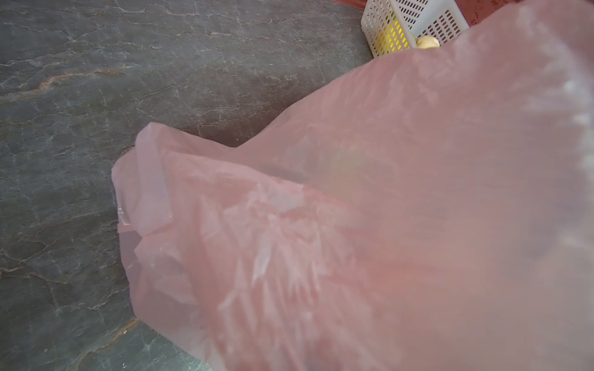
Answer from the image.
Q1. At what distance from the camera does the point at 140,74 appear?
[A] 50.5 cm
[B] 92.4 cm
[C] 27.6 cm
A1. [C]

Q2. Tell me: the point at 118,225 or the point at 333,25, which is nearer the camera?
[A] the point at 333,25
[B] the point at 118,225
A2. [B]

Q3. Which is further into the scene, the point at 118,35 or the point at 47,291?
[A] the point at 47,291
[B] the point at 118,35
A3. [B]

Q4. From the camera, how far is the point at 71,326?
[A] 35.0 cm
[B] 18.0 cm
A4. [B]

Q5. What depth does the camera see the point at 387,30 at?
[A] 65.0 cm
[B] 43.6 cm
A5. [B]

